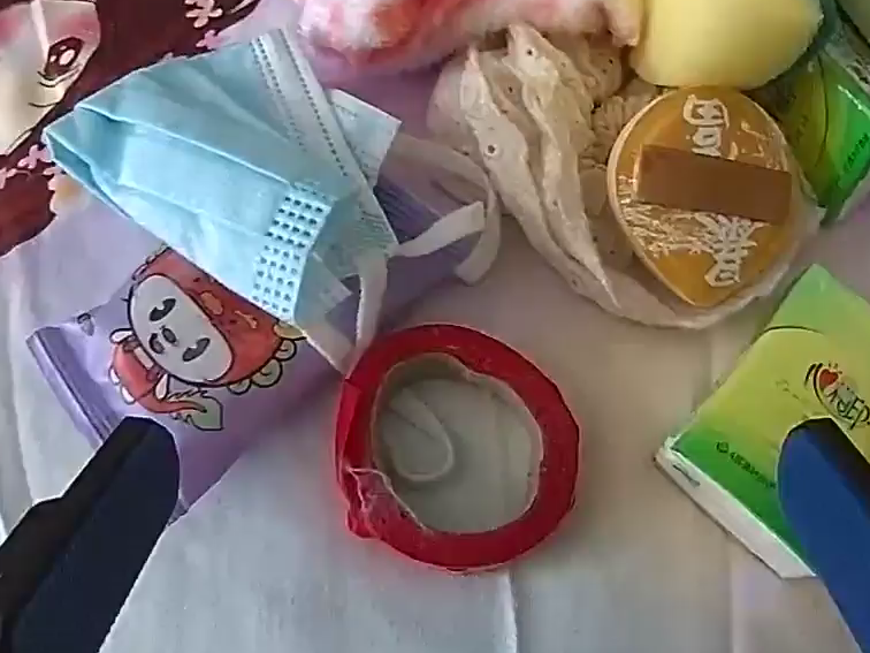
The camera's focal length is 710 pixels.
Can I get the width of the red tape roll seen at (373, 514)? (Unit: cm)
5.3 cm
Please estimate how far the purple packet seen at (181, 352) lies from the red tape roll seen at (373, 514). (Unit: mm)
55 mm
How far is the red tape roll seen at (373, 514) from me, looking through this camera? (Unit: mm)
140 mm
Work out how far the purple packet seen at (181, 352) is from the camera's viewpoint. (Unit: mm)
147 mm
